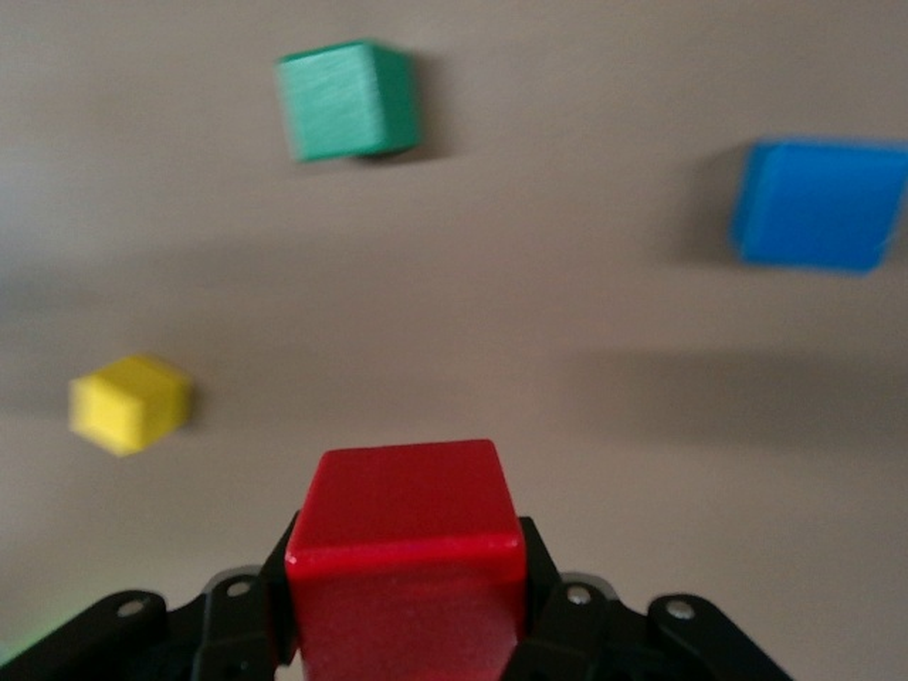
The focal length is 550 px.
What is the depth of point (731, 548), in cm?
33.1
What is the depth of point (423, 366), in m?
0.35
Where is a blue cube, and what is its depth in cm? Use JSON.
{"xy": [817, 205], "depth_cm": 21.6}
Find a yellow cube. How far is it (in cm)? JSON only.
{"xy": [131, 403], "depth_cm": 38.7}
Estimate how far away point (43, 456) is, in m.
0.51
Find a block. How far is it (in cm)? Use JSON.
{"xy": [405, 563], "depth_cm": 11.6}
